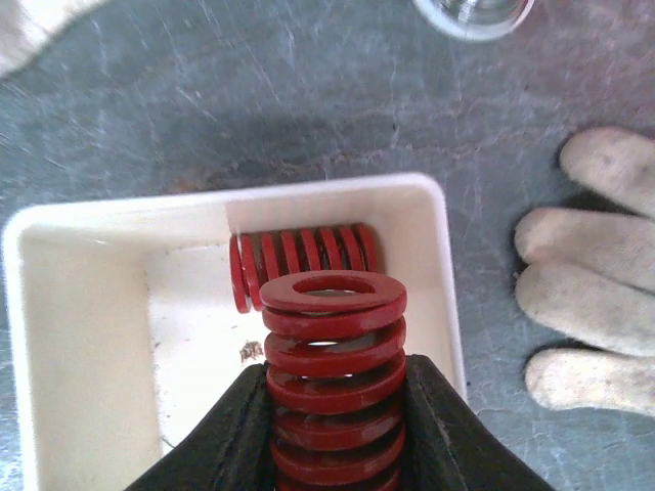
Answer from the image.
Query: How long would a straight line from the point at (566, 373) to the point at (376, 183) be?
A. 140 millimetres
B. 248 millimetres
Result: A
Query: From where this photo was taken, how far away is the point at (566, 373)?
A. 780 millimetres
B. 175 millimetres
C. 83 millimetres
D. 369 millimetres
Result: B
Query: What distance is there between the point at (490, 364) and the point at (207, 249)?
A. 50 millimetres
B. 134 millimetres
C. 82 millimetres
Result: B
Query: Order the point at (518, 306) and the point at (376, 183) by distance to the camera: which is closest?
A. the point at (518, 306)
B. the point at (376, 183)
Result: B
